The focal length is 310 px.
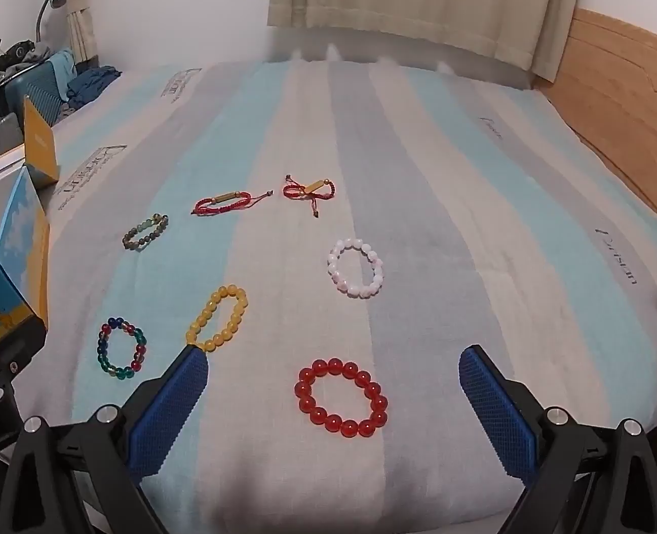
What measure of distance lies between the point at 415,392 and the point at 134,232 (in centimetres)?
38.7

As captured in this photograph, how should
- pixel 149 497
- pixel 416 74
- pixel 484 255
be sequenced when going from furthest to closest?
pixel 416 74
pixel 484 255
pixel 149 497

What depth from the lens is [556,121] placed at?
904mm

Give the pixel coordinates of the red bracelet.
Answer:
(342,399)

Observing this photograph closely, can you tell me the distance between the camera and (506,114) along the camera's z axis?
88.7 cm

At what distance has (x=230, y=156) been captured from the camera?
0.530 m

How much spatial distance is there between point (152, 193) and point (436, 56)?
126.5cm

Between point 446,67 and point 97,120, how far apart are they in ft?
4.542

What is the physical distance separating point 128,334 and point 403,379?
10.77 inches

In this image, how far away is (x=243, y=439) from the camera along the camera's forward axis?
0.711 feet

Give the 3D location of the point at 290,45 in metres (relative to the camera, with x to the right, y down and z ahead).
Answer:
(-0.161, -0.894, 1.029)

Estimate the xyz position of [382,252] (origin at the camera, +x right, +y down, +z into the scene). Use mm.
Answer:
(64, -17, 369)

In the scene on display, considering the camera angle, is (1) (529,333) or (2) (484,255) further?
(2) (484,255)

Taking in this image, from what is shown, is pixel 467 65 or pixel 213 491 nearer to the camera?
pixel 213 491

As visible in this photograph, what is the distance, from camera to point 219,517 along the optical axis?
0.168 m

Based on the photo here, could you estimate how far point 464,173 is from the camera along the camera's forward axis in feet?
1.791

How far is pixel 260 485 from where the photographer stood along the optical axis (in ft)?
0.631

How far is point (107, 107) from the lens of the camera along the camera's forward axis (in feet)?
2.527
